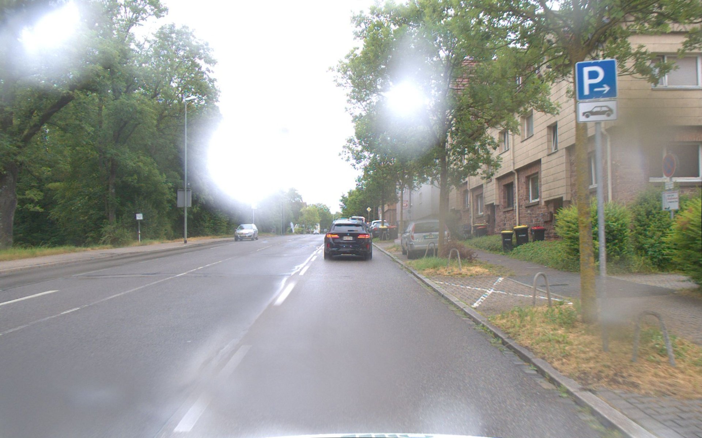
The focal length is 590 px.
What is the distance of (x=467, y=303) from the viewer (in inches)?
420

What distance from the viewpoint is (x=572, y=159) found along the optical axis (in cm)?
2173

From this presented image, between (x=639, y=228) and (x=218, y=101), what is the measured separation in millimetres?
43839

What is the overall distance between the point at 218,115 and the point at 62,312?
143ft

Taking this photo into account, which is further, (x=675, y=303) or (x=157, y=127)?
(x=157, y=127)

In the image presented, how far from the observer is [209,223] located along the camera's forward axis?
211 feet

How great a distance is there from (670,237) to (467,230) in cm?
2573

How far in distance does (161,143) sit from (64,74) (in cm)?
2340

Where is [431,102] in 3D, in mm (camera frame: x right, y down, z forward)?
(2269, -3274, 17848)

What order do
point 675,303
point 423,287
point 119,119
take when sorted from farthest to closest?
1. point 119,119
2. point 423,287
3. point 675,303

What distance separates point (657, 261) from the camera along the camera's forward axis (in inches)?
586

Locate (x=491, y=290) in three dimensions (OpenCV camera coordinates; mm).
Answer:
(2840, 1513, 12415)

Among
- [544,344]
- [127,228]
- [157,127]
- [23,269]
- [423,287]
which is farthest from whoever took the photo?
[157,127]

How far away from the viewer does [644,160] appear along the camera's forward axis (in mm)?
18171

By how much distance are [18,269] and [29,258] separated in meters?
5.22

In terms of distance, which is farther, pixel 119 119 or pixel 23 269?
pixel 119 119

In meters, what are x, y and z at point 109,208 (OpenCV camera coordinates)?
(-18.86, -0.53, 44.94)

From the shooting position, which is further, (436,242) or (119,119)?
(119,119)

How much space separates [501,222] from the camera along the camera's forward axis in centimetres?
3107

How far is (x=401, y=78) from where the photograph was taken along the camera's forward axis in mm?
16704

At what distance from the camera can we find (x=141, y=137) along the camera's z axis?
50.3 metres

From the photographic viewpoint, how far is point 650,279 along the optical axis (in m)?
13.1

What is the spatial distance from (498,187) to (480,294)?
20335 mm
